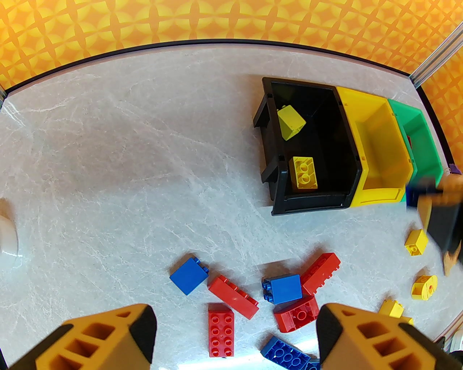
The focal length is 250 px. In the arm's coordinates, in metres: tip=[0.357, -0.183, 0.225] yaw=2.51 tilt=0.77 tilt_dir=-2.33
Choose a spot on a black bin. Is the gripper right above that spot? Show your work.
Black bin: pixel (311, 206)
Spot straight below the gripper: (198, 278)
Offset right in the image ≈ 0.144 m
Offset up in the image ≈ 0.087 m
Image right, in the arm's axes = (cos(yaw), sin(yaw)) = (cos(2.51), sin(2.51)) = (-0.807, 0.590)
Image up, in the arm's axes = (-sin(yaw), cos(yaw)) = (-0.590, -0.807)
Move = offset right × image right + offset up × image up = 0.144 × (-0.807, 0.590) + 0.087 × (-0.590, -0.807) = (-0.168, 0.015) m
Target = tip + move = (0.357, -0.183) + (-0.168, 0.015) = (0.189, -0.168) m
Distance to move = √((-0.168)² + 0.015²) = 0.169 m
Lined up (within 0.02 m)? 0.169 ≥ 0.02, so no
